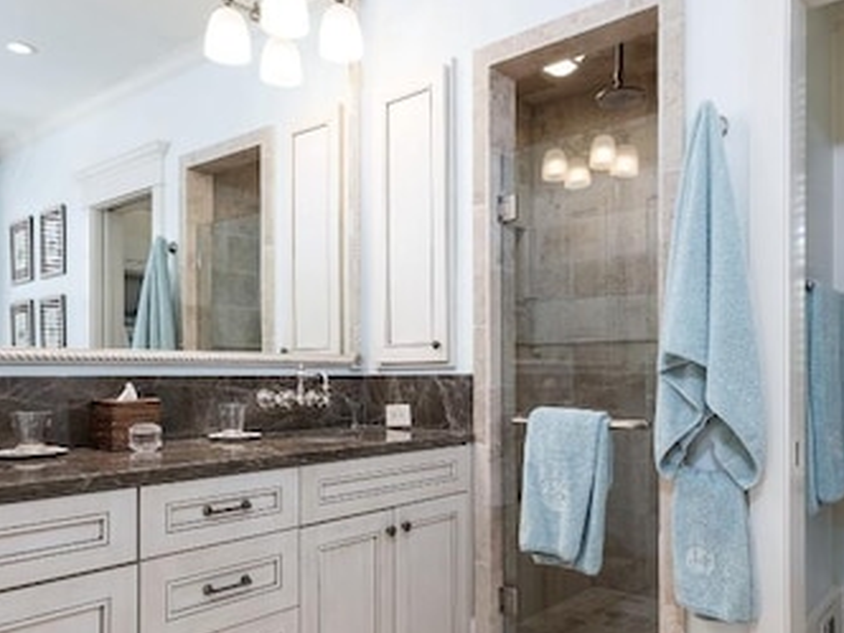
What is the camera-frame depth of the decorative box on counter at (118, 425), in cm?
194.0
